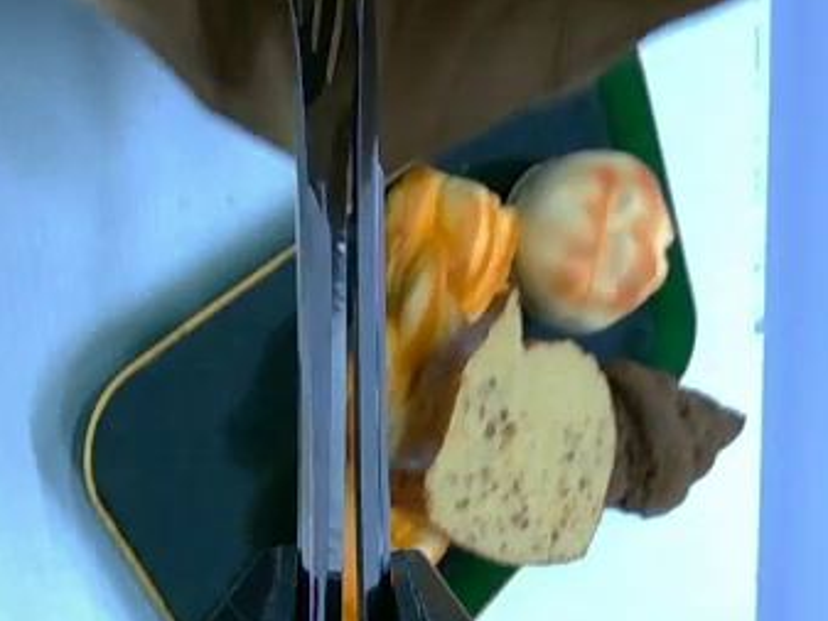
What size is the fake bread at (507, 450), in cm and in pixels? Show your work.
Physical size ~ 8.0 cm
Opposite edges: (474, 551), (544, 341)
Size in pixels = sqrt((544 - 474)**2 + (551 - 341)**2) = 221 px
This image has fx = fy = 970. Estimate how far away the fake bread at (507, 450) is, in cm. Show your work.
Depth = focal length * physical size / size in pixels = 970 * 8.0 / 221 = 35.1 cm
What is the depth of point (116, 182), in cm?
29.2
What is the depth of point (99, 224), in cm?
29.0
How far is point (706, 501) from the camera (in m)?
0.57
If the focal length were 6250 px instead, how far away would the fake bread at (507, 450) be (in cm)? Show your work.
Depth = focal length * physical size / size in pixels = 6250 * 8.0 / 221 = 226.2 cm
